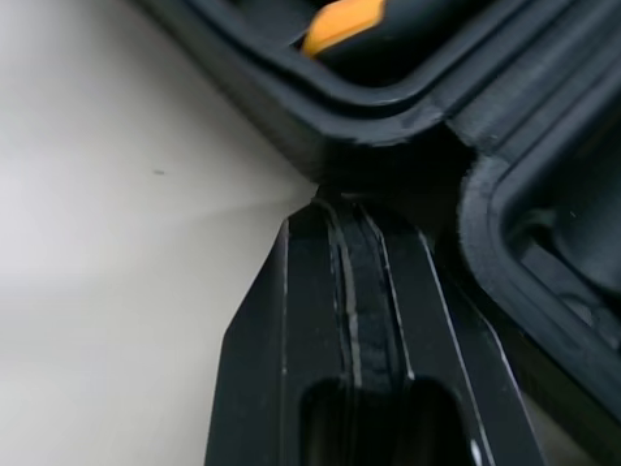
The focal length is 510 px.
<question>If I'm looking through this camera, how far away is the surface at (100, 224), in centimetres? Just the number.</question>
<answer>9.6</answer>
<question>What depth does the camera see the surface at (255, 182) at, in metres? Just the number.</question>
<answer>0.099</answer>
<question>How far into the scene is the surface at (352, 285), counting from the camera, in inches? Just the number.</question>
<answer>2.5</answer>
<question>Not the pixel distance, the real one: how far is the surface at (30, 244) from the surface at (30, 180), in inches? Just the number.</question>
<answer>0.5</answer>
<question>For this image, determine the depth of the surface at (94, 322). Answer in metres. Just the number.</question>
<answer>0.090</answer>
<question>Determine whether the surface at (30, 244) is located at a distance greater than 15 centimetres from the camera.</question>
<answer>no</answer>
